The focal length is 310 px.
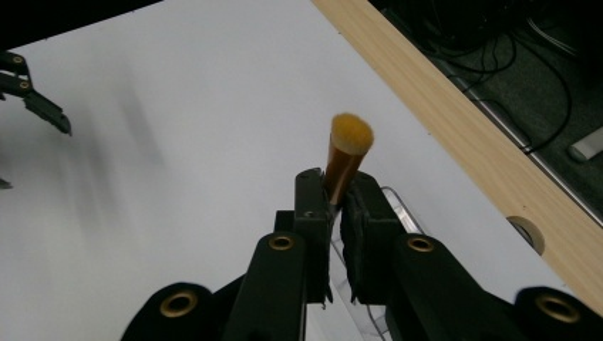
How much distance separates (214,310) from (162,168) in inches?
13.27

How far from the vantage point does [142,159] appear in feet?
1.195

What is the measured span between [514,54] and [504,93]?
0.250 m

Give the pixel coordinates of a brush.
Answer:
(349, 151)

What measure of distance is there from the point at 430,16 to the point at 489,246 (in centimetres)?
128.4

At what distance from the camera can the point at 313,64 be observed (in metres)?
0.425

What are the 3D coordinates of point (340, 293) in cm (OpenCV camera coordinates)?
(3.8, 11.8, 29.6)

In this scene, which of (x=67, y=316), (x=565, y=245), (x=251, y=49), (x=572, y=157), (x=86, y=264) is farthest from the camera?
(x=572, y=157)

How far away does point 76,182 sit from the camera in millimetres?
353

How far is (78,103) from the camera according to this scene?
40.3 centimetres

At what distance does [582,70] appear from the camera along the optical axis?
1.398 meters

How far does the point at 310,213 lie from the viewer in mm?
79

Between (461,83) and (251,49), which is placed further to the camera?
(461,83)

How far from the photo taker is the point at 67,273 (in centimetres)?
30.9

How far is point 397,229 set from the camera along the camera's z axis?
7.4cm

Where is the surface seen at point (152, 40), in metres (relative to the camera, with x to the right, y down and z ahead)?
(-0.218, -0.191, 0.451)

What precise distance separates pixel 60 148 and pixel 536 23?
77.44 inches

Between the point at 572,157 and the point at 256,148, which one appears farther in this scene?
the point at 572,157
